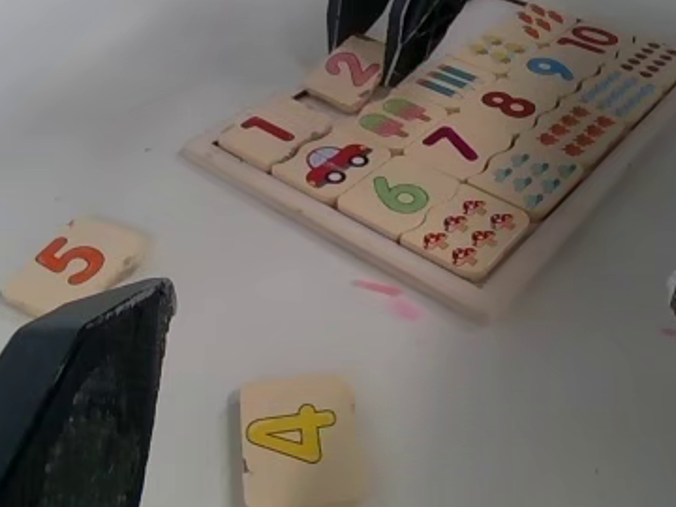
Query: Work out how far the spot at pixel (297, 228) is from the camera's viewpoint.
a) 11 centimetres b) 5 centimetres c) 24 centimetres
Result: c
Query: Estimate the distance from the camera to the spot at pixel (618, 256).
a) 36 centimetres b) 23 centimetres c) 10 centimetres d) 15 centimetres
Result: b
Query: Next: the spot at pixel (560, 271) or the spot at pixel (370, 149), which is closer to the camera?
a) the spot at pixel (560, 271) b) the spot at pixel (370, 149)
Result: a
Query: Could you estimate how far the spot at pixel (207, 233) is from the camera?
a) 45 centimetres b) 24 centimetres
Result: b
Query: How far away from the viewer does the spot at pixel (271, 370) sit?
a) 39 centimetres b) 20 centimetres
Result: b
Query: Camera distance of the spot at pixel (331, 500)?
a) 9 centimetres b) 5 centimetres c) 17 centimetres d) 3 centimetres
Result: c
